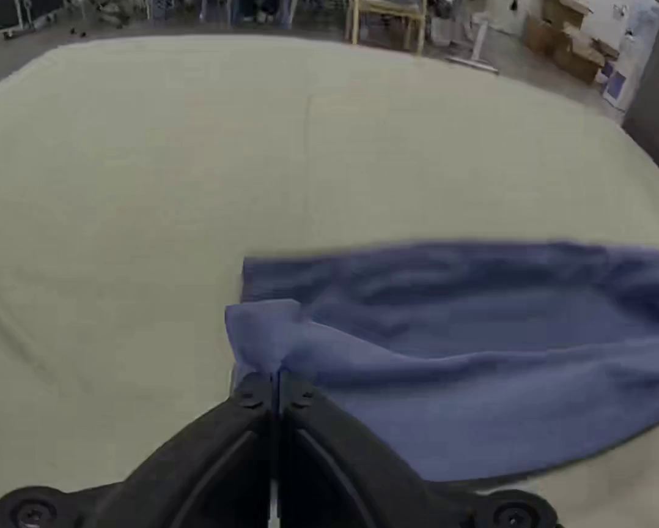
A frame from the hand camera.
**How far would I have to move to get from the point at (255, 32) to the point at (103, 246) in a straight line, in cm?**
I'd say 289 cm.

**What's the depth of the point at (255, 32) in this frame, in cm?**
244 cm.

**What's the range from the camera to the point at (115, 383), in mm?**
Approximately 234 mm.

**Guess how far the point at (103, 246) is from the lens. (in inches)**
It's roughly 12 in from the lens.

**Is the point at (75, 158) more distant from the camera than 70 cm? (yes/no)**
no

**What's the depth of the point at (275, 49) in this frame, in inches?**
It's roughly 30 in from the lens.

